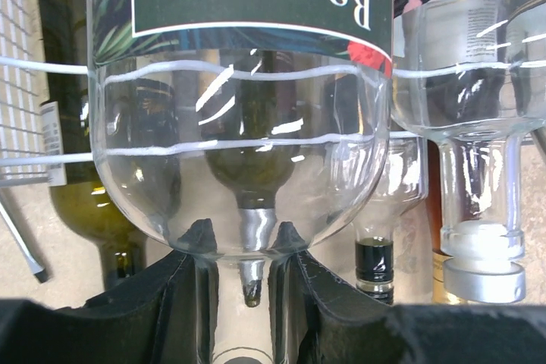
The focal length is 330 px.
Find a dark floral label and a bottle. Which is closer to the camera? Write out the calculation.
Dark floral label: pixel (335, 28), depth: about 7.2 cm
Bottle: pixel (87, 211), depth: about 18.6 cm
Compare the depths: 7.2 < 18.6
Answer: dark floral label
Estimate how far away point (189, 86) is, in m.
0.069
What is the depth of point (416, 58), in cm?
13.7
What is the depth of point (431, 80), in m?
0.136
